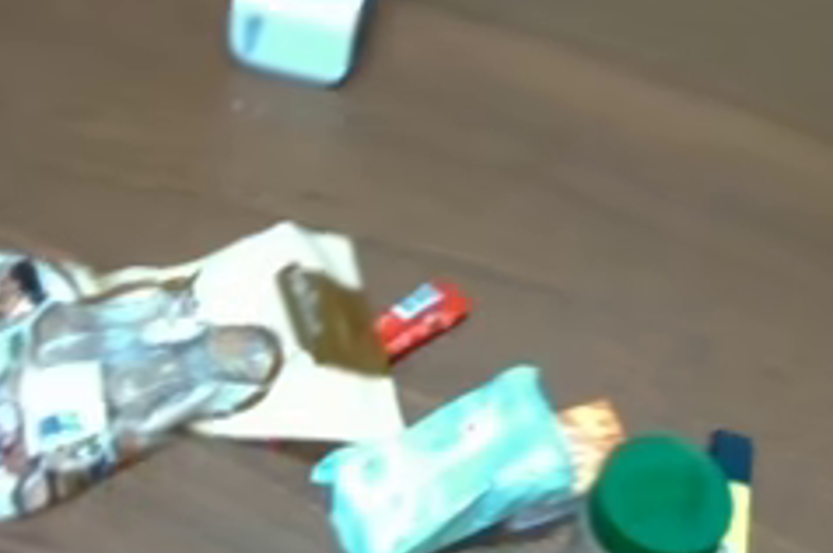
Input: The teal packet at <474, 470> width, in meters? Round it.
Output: 0.06 meters
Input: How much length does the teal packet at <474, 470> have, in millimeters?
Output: 127 millimeters
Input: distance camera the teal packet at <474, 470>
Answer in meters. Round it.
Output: 0.58 meters
